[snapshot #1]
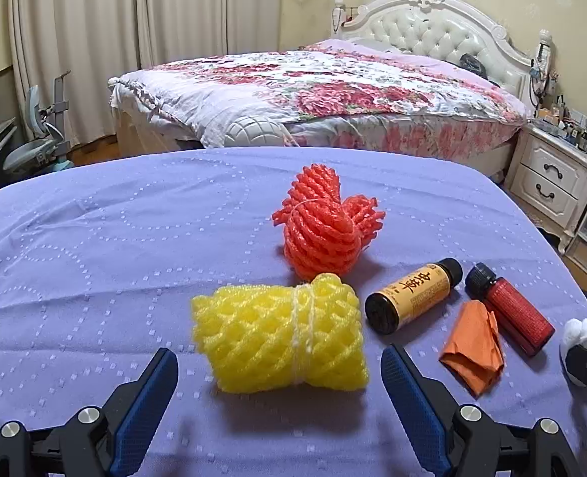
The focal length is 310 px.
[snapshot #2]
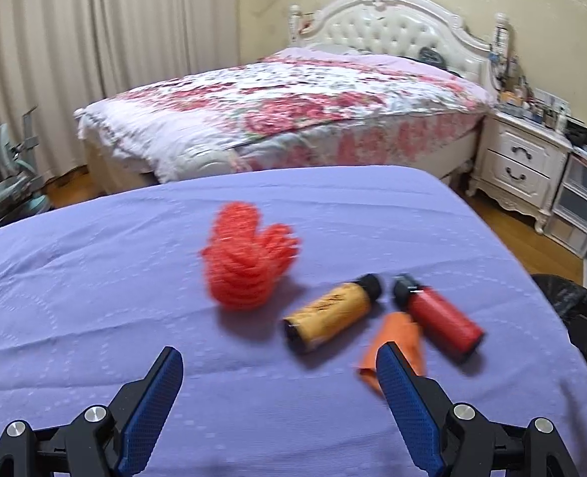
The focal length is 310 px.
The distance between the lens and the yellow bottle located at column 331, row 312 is 17.2 centimetres.
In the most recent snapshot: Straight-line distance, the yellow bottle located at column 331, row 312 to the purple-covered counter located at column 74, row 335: 18.6 centimetres.
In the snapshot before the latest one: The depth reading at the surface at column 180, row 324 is 15.6 centimetres.
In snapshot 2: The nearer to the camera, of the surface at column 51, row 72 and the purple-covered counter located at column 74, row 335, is the purple-covered counter located at column 74, row 335.
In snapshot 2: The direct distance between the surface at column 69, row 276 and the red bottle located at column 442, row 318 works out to 30.6 centimetres.
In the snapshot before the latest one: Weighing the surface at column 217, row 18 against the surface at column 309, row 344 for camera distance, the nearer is the surface at column 309, row 344.
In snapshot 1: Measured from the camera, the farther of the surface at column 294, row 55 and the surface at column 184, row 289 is the surface at column 294, row 55.
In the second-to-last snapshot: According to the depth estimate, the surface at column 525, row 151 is 129.1 centimetres from the camera.
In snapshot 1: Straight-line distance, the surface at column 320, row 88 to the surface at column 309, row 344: 65.1 centimetres.
